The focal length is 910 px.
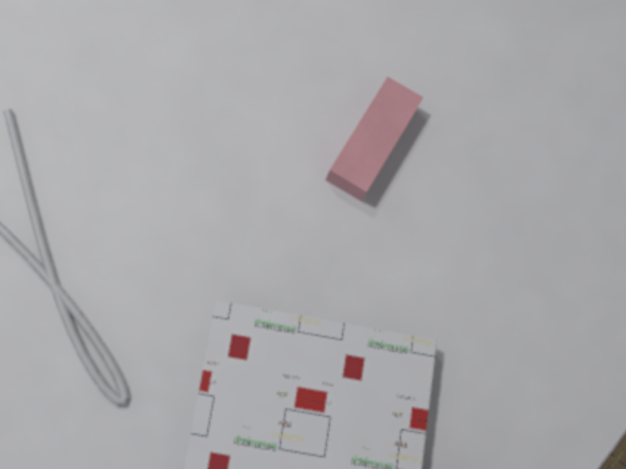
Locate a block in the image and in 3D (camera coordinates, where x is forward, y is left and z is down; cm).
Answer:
(373, 138), at (65.1, -4.3, -6.9)

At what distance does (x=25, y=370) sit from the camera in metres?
0.604

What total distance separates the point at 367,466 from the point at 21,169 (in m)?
0.312

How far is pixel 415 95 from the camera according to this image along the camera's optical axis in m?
0.664

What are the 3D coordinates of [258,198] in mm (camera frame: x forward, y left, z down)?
(654, 39, -26)

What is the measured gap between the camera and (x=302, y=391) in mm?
600

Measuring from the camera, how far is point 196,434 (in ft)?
1.919

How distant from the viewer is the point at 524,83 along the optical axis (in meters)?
0.703

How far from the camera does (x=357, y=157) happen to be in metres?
0.646

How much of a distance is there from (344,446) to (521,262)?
18.9cm

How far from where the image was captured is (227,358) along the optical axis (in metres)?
0.600

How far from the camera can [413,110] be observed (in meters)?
0.660

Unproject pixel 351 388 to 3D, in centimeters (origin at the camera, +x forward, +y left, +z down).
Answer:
(60.5, -2.5, 10.2)
